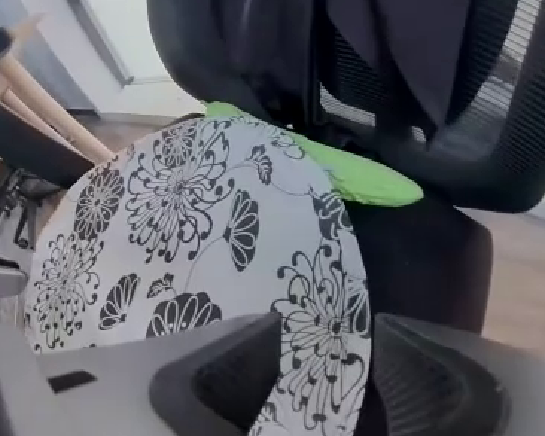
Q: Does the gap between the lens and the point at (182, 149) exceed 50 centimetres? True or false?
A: False
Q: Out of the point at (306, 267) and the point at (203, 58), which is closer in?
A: The point at (306, 267)
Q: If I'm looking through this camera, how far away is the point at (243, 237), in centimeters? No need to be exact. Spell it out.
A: Nineteen centimetres
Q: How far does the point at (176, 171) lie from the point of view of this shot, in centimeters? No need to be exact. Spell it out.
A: Twenty-five centimetres
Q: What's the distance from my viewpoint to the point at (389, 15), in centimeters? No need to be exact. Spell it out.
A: Eight centimetres
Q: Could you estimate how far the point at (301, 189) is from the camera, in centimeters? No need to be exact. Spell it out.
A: Seventeen centimetres
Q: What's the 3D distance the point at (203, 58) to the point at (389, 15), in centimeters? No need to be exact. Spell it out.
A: Twenty-two centimetres
